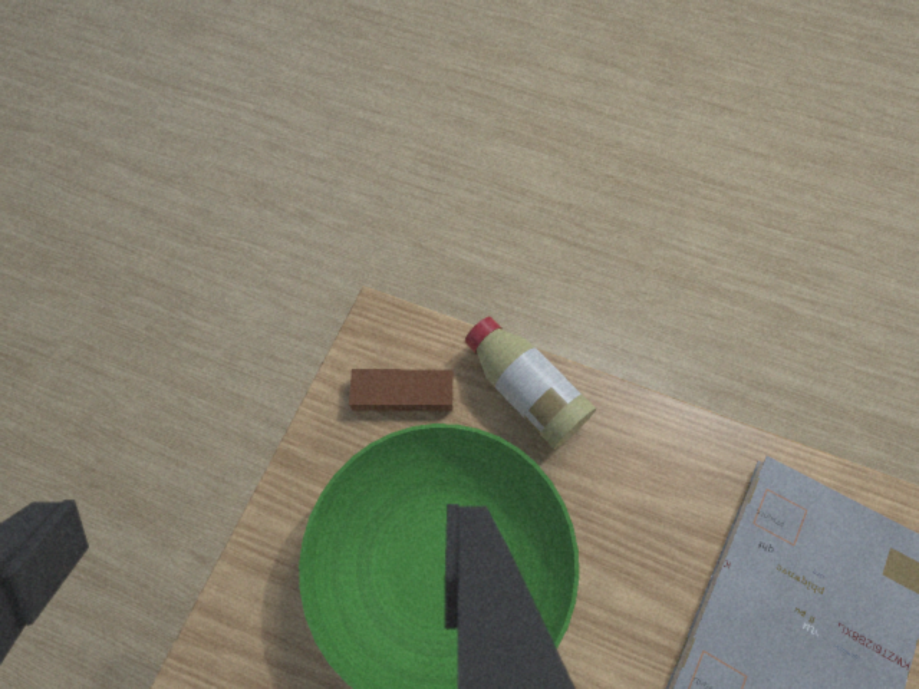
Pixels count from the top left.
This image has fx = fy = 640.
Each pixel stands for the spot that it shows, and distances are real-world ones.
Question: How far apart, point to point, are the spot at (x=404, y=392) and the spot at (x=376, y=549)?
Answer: about 12 cm

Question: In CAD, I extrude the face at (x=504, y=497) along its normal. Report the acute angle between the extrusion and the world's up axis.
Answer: about 36°

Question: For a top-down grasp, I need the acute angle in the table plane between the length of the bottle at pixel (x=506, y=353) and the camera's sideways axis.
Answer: about 49°

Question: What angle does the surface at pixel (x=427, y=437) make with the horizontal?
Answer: about 64°

